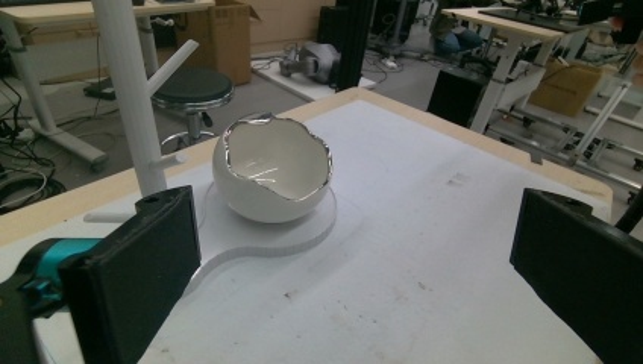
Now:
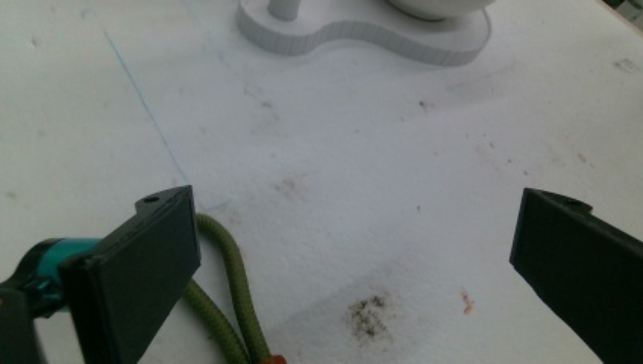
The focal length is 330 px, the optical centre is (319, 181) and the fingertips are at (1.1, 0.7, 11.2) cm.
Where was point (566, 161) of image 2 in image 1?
[408, 295]
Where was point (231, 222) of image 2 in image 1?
out of view
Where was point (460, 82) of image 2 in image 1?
[318, 260]
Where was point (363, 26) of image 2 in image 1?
[234, 250]
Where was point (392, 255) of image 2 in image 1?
out of view
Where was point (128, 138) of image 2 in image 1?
out of view
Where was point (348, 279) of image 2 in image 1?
out of view
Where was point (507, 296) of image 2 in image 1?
out of view
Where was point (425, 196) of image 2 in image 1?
out of view
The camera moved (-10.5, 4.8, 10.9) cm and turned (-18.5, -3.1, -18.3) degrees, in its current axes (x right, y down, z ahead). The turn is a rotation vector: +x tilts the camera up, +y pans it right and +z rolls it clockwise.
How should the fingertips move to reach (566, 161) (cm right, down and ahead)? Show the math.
In image 1: (408, 295)
Lens distortion: small
Without the rotation = (408, 295) rotated by (18.5, 3.1, 18.3) degrees = (399, 210)
Disparity in x = 399 − 566 = -167 px
Pixels from centre = 399 − 319 = 80 px
Depth = (focal length × move right − pixels from centre × move ahead) / disparity = (330 × (-10.5) − 80 × 10.9) / (-167) = (-3465 − 872) / (-167) = -4337 / (-167) = 26.0 cm
Right of the camera ≈ 19.7 cm
Down from the camera ≈ -1.6 cm
Offset = (right, down, depth) − fingertips = (19.7, -1.6, 26.0) − (1.1, 0.7, 11.2) = (18.6, -2.3, 14.8) cm
Between the fingers? no
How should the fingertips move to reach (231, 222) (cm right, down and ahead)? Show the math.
In image 1: out of view, so can't triangulate
Depth by eye ≈ 14.9 cm
Right of the camera = (x − centre x) × depth / focal length = (231 − 319) × 14.9 / 330 = -4.0 cm
Down from the camera = (y − centre y) × depth / focal length = (222 − 181) × 14.9 / 330 = 1.9 cm
Offset = (right, down, depth) − fingertips = (-4.0, 1.9, 14.9) − (1.1, 0.7, 11.2) = (-5.1, 1.2, 3.7) cm
Between the fingers? no
